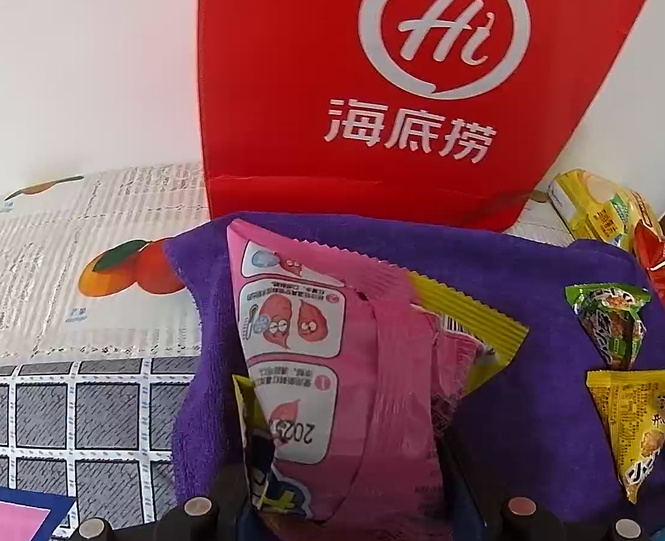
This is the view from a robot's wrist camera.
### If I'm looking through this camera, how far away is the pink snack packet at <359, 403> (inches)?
It's 3.2 in away.

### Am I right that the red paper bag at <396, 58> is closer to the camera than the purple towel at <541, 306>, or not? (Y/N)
Y

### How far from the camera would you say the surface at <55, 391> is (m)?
That's 0.149 m.

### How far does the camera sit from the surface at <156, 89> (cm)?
I'd estimate 24.7 cm.

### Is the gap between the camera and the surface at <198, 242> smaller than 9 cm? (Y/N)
N

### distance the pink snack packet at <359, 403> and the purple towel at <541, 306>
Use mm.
That's roughly 215 mm.

